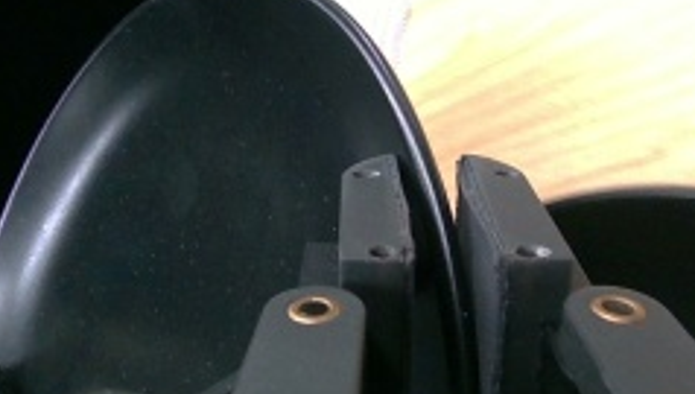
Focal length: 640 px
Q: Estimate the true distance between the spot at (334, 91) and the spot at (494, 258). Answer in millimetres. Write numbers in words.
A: Seventy millimetres.
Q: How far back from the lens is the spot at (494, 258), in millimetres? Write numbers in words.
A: Seventy-six millimetres.
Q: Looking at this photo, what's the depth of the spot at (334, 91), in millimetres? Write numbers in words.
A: One hundred thirty-six millimetres.
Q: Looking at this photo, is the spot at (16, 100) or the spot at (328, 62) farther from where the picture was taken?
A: The spot at (16, 100).
